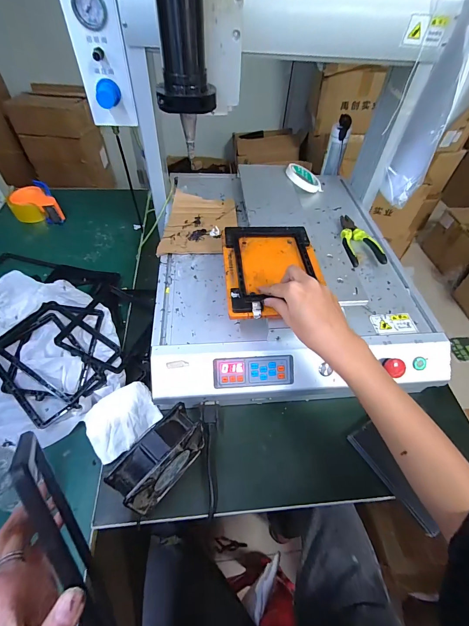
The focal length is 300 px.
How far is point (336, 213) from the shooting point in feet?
2.22

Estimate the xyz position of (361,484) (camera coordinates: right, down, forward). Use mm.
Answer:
(190, 256, 434)

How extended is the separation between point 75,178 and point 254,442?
185.7 cm

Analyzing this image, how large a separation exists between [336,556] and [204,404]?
37.5cm

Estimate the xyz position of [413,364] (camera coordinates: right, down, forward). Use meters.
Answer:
(0.276, 0.080, 0.450)

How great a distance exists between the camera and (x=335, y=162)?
0.80 m

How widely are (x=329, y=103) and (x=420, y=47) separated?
4.156ft

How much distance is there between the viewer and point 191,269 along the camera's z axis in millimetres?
534

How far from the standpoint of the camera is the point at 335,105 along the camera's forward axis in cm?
155.0

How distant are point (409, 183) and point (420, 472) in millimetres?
582

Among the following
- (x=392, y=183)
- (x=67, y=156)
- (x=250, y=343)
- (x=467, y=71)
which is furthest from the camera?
(x=67, y=156)

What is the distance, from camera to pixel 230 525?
3.400 ft

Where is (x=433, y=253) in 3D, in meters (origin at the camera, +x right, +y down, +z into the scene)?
(1.353, -0.400, 1.997)

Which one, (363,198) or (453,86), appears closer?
(453,86)

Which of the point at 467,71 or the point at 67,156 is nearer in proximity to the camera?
the point at 467,71

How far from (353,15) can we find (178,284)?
54.7cm

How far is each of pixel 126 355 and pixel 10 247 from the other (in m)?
0.48

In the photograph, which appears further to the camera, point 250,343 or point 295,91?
point 295,91

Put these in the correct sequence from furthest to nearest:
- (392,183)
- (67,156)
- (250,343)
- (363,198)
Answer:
(67,156) > (363,198) > (392,183) > (250,343)

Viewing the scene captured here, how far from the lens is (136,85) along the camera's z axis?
50.9cm

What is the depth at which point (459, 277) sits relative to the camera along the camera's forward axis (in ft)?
5.65

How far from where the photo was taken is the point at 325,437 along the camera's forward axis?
0.47m

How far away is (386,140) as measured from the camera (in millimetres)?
603
